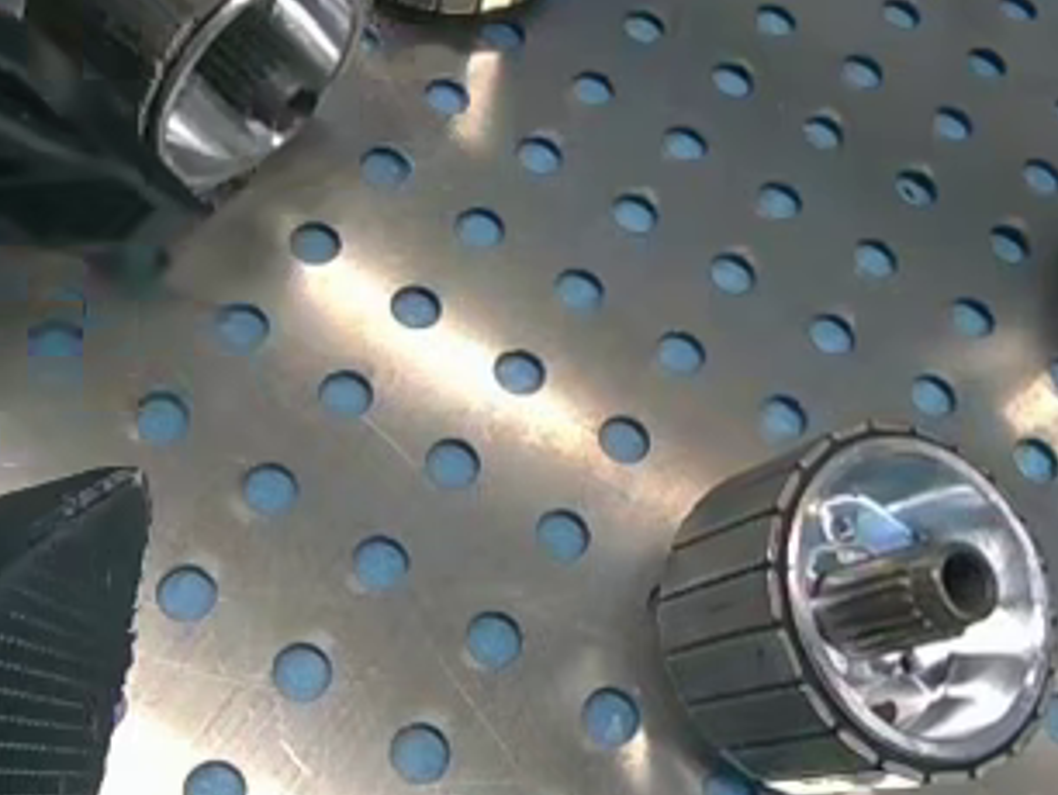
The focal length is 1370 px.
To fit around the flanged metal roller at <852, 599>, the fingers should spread 1.6 inches.
